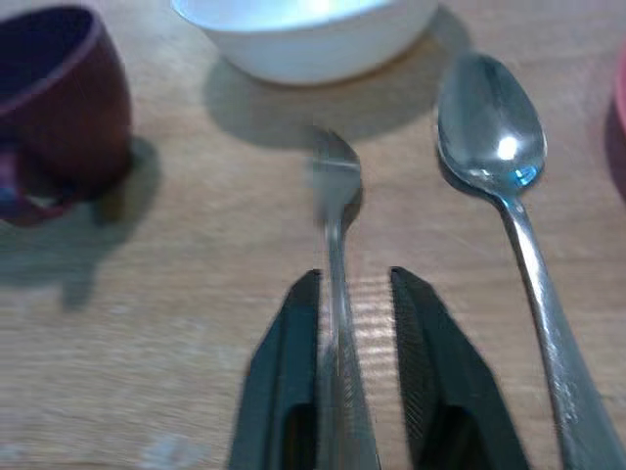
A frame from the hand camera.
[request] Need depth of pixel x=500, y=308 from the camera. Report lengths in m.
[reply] about 0.121 m
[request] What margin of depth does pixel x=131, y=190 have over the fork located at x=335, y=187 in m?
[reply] about 0.034 m
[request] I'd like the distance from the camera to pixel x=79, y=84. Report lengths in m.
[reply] about 0.145 m
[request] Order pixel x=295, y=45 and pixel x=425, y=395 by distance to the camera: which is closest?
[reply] pixel x=425, y=395
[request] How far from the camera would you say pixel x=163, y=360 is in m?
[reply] about 0.135 m
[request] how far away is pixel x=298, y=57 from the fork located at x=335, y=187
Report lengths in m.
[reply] about 0.064 m
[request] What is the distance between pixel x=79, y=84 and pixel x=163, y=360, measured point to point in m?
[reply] about 0.106 m
